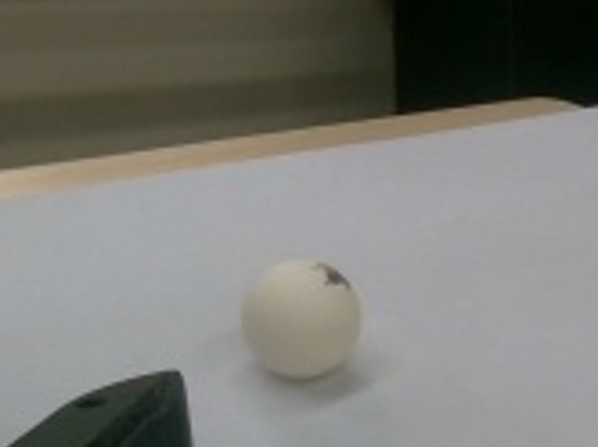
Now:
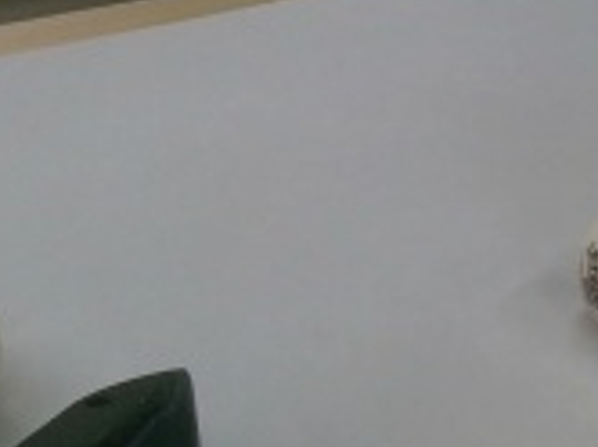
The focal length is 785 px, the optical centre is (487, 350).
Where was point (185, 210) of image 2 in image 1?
[438, 264]
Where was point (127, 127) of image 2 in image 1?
[386, 208]
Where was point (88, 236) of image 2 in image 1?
[376, 274]
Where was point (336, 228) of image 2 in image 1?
[546, 284]
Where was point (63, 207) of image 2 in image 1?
[354, 255]
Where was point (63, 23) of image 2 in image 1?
[310, 136]
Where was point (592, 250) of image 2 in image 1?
out of view
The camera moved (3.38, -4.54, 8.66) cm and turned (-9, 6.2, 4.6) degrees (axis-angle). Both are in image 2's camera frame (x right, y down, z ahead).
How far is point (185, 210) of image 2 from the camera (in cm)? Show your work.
Match in image 1: (438, 264)
Lens distortion: small
Corrected for the turn = (438, 264) rotated by (9, -6.2, -4.6) degrees = (337, 142)
Disparity in x = 337 - 185 = 152 px
Pixels from centre = 337 - 487 = -150 px
Depth = (focal length * move right - pixels from centre * move ahead) / disparity = (785 * 3.38 - (-150) * 8.66) / 152 = (2653.3 - (-1299)) / 152 = 3952.3 / 152 = 26.0 cm
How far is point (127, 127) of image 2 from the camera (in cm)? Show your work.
Match in image 1: (386, 208)
Lens distortion: small
Corrected for the turn = (386, 208) rotated by (9, -6.2, -4.6) degrees = (275, 84)
Disparity in x = 275 - 127 = 148 px
Pixels from centre = 275 - 487 = -212 px
Depth = (focal length * move right - pixels from centre * move ahead) / disparity = (785 * 3.38 - (-212) * 8.66) / 148 = (2653.3 - (-1835.92)) / 148 = 4489.22 / 148 = 30.3 cm
